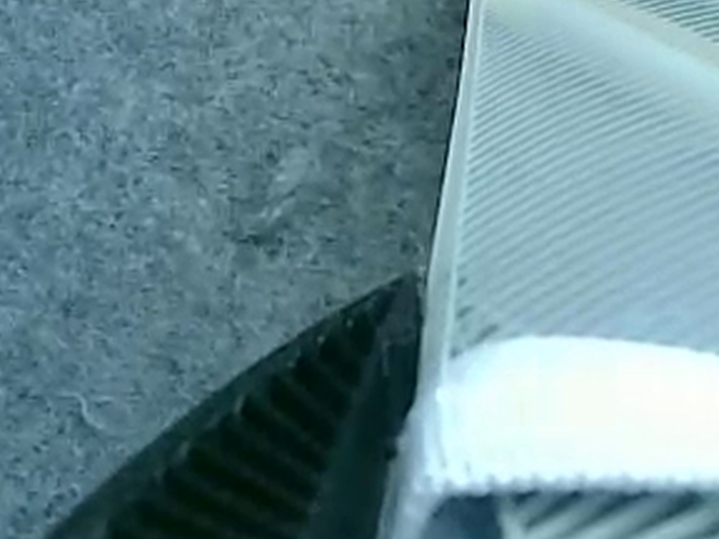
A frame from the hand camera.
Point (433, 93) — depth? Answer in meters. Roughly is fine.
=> 0.27 meters.
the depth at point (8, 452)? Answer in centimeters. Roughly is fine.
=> 28 centimeters.
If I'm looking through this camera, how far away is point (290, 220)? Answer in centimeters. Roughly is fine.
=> 27 centimeters.
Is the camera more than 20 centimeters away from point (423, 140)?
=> Yes.
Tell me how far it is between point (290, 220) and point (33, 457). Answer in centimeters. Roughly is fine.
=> 8 centimeters.
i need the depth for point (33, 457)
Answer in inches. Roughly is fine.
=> 11 inches.
